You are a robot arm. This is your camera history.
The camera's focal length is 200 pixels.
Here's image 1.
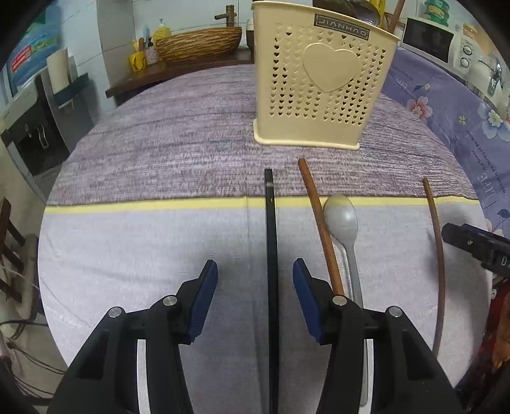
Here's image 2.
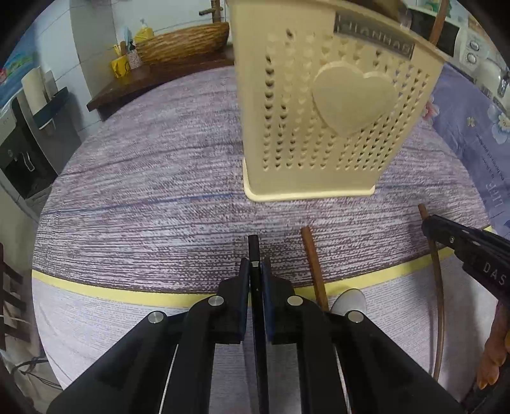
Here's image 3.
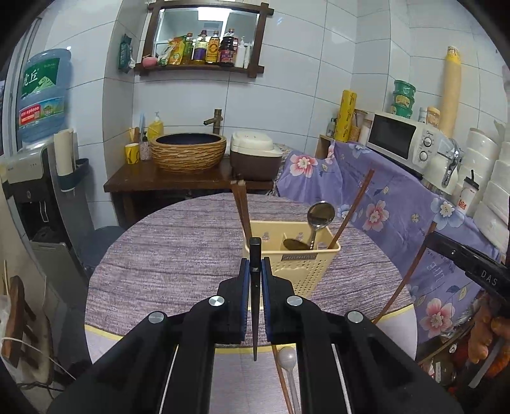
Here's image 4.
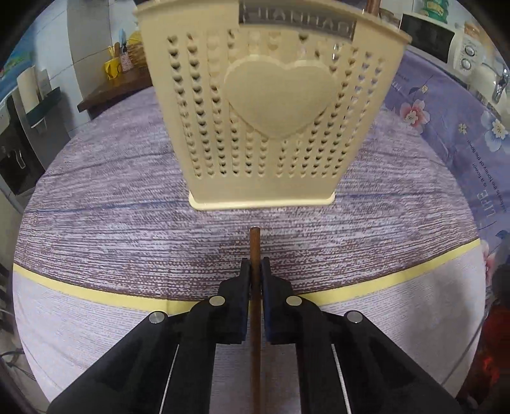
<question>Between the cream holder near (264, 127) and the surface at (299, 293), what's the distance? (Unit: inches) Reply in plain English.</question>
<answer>The estimated distance from the surface at (299, 293) to the cream holder near (264, 127) is 4.4 inches.</answer>
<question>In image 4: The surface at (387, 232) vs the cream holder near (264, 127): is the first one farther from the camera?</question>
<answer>Yes.</answer>
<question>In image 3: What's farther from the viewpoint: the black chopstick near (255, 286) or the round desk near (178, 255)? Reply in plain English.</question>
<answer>Of the pair the black chopstick near (255, 286) and the round desk near (178, 255), the one farther out is the round desk.</answer>
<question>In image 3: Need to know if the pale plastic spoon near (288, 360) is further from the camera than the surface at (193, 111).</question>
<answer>No.</answer>
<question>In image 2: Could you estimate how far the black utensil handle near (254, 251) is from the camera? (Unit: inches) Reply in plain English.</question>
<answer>The distance between the camera and the black utensil handle near (254, 251) comes out to 5.0 inches.</answer>
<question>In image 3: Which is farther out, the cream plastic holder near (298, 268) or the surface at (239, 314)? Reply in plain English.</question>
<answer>Comparing how far the cream plastic holder near (298, 268) and the surface at (239, 314) are from the camera, the farther is the cream plastic holder near (298, 268).</answer>
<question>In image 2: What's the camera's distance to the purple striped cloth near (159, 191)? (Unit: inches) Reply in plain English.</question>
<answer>The camera is separated from the purple striped cloth near (159, 191) by 7.1 inches.</answer>
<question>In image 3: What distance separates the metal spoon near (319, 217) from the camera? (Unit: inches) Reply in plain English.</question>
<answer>The metal spoon near (319, 217) lies at roughly 11.9 inches from the camera.</answer>
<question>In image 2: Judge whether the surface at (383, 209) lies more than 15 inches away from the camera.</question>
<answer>No.</answer>
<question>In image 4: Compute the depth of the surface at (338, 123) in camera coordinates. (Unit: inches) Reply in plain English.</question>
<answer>The z-distance from the camera to the surface at (338, 123) is 4.0 inches.</answer>
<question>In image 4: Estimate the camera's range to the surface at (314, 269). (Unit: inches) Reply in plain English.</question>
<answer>Measured from the camera, the surface at (314, 269) is 5.4 inches away.</answer>
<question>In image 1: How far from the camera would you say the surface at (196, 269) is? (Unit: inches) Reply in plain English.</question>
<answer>The distance between the camera and the surface at (196, 269) comes out to 5.0 inches.</answer>
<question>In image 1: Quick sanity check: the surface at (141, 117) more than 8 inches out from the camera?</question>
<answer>Yes.</answer>
